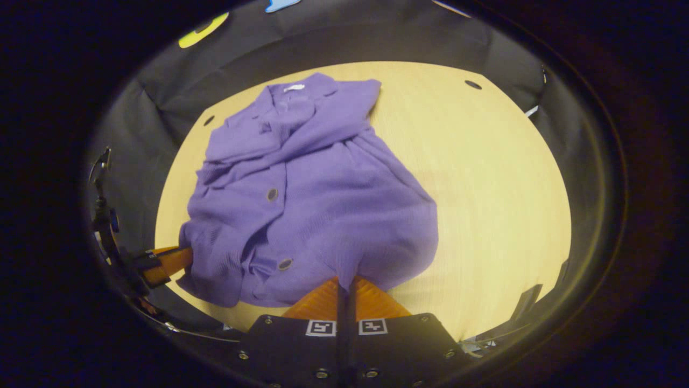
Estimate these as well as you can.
The z-distance from the camera to the point at column 486, row 193 is 19.1 cm.
The range from the camera to the point at column 268, row 196 is 23.4 cm.
The point at column 289, row 91 appears at a camera distance of 35.5 cm.
